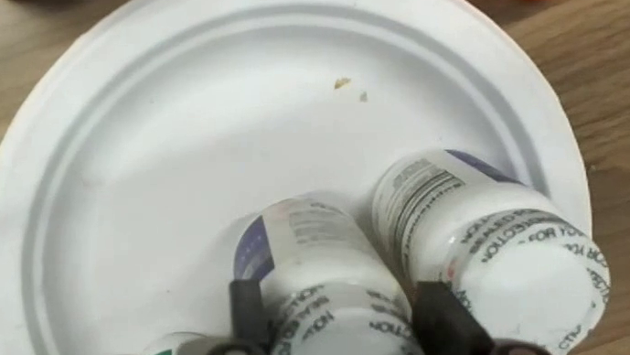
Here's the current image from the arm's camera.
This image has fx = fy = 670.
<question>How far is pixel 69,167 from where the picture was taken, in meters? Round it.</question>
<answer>0.22 meters</answer>
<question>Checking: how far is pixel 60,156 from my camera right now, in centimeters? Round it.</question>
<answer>21 centimeters</answer>
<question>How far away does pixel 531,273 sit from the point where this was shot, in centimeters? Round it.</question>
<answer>18 centimeters</answer>
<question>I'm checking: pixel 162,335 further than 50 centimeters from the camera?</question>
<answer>nope</answer>
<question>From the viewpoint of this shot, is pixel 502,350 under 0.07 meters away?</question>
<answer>nope</answer>
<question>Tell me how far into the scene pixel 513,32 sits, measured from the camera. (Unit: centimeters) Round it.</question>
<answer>25 centimeters</answer>
